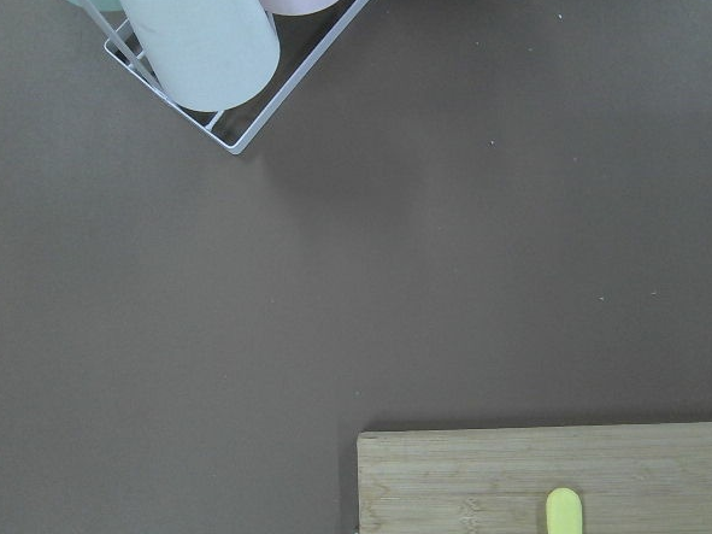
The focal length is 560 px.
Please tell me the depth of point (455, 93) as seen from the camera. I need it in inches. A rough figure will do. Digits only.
16
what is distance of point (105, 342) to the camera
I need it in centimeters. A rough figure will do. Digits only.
40
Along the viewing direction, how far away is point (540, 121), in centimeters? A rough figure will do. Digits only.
41
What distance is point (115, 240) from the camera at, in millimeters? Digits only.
410
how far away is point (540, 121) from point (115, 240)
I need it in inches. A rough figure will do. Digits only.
13
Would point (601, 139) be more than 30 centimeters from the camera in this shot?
Yes.
